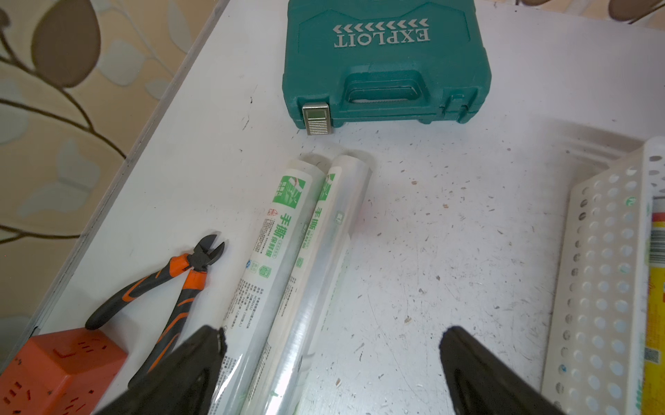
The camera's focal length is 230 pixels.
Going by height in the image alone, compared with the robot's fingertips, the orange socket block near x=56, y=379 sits lower.
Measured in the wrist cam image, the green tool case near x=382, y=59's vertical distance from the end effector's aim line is 4.3 in up.
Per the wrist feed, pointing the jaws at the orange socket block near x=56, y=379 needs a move down.
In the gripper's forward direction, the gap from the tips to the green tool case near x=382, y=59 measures 10.2 in.
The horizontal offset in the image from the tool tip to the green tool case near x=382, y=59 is 2.4 in to the right.
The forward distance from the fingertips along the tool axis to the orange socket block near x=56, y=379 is 2.1 in.
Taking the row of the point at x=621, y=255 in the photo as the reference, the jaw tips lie below it.
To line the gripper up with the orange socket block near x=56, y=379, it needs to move 9.3 in to the left.
